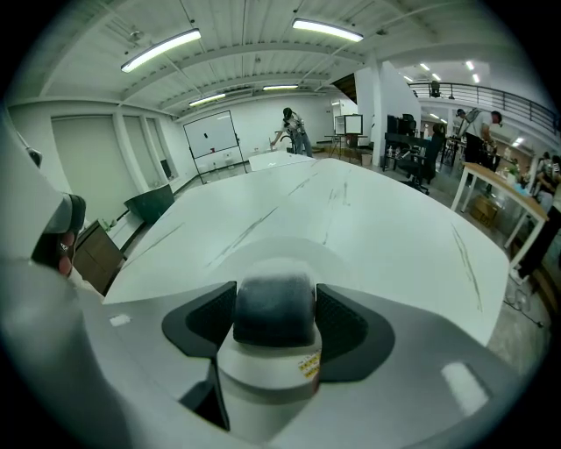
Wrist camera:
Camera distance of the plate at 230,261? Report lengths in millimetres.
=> Roughly 171 millimetres from the viewpoint.
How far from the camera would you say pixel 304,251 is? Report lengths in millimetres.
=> Depth: 169 millimetres.
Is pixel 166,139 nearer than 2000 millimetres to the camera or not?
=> no
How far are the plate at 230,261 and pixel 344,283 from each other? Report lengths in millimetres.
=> Roughly 144 millimetres.
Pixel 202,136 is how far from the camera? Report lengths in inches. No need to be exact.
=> 105 inches from the camera.
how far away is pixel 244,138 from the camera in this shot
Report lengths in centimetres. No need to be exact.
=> Looks like 456 centimetres.
